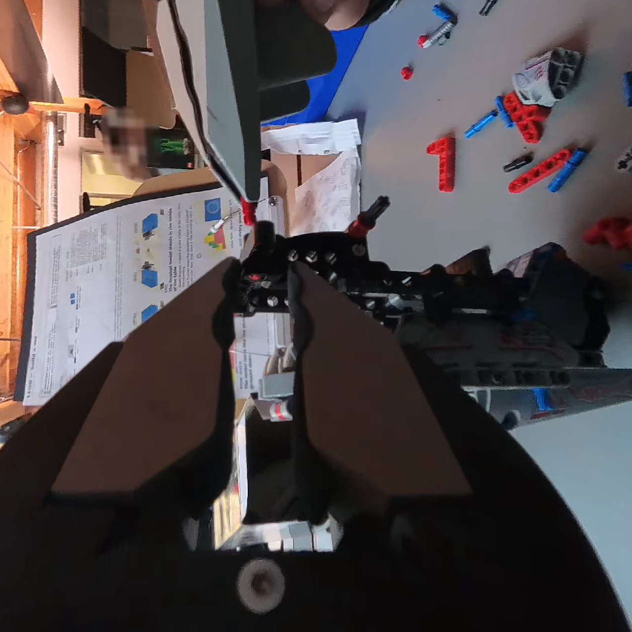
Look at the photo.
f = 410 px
Q1. camera to the spot at 520,622 distance pls
No need to be exact.
A1. Approx. 2 in.

Q2. Report the depth value at the spot at 236,284. No need to be exact.
A2. Approx. 5 in.

Q3. Taking the spot at 488,313 as the reference, how far behind it is the spot at 387,107 in depth? No need to be exact.
A3. Approx. 8 in.

Q4. The spot at 144,266 is how far from the spot at 520,622? No need to be exact.
A4. Approx. 22 in.

Q5. How far from the camera would you say the spot at 574,93 is? No need to be exact.
A5. Approx. 9 in.

Q6. Based on this photo, what's the distance between the spot at 236,284 and the spot at 387,107? No need to be exact.
A6. Approx. 13 in.

Q7. Judging from the image, how far is the spot at 574,93 from the spot at 488,313? No need to be exact.
A7. Approx. 6 in.

Q8. Report the depth value at the spot at 28,402. No need to be exact.
A8. Approx. 23 in.

